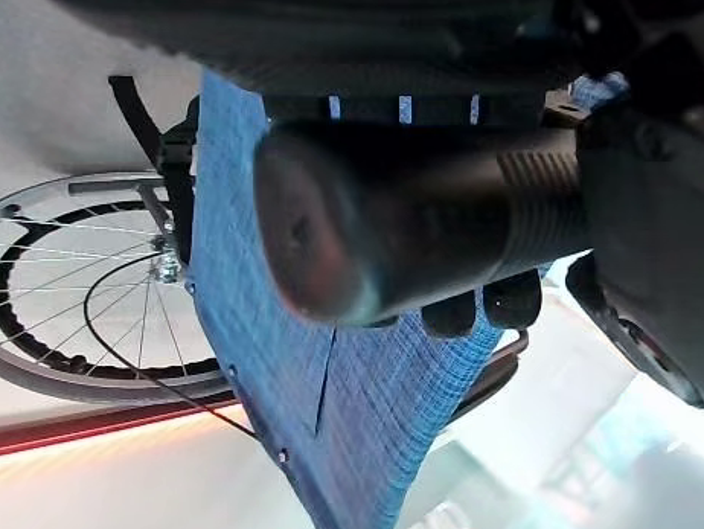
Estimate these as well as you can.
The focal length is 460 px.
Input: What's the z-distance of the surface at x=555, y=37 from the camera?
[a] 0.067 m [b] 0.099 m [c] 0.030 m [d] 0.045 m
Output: a
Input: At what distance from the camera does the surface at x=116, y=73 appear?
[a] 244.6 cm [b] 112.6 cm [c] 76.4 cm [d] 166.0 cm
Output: c
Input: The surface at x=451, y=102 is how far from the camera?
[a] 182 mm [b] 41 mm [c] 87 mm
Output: c
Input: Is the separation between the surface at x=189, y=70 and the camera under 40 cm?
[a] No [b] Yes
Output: a
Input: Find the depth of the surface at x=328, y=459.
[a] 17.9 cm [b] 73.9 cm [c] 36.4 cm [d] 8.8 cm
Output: c
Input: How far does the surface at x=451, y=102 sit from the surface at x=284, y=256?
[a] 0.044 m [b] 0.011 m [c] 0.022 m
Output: a
